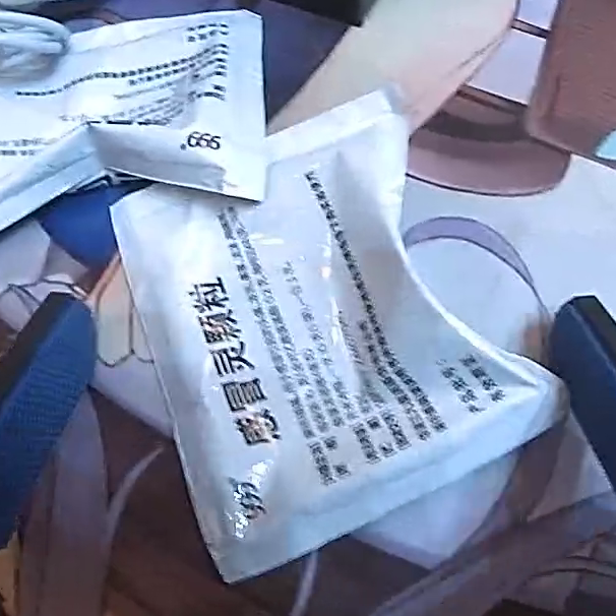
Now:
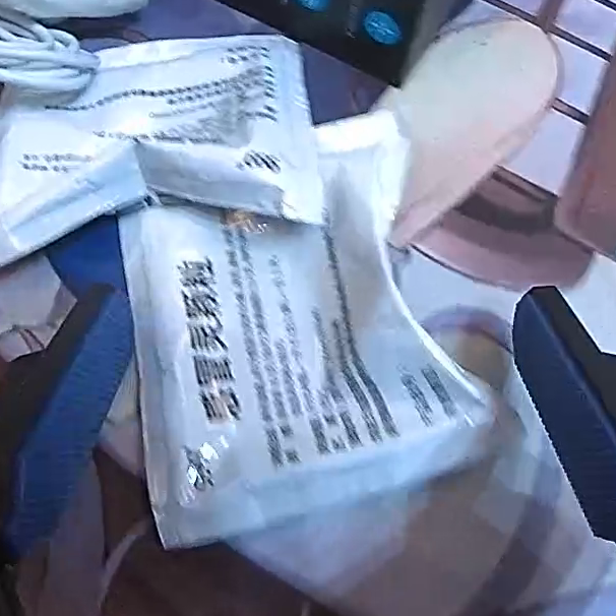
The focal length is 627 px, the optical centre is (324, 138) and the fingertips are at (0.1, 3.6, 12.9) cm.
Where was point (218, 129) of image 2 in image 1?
[170, 109]
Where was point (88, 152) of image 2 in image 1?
[53, 136]
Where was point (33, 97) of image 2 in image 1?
[7, 82]
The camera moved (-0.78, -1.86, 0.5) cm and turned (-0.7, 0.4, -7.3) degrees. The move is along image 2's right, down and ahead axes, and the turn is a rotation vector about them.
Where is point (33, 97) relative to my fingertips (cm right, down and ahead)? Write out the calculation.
Match in image 1: (7, 82)
Lens distortion: too large to triangulate
Estimated depth ≈ 14.8 cm
Right of the camera ≈ -7.5 cm
Down from the camera ≈ -1.1 cm
From the fingertips = (right, down, depth) - fingertips = (-7.5, -1.1, 14.8) - (0.1, 3.6, 12.9) = (-7.6, -4.7, 1.9) cm
Between the fingers? no
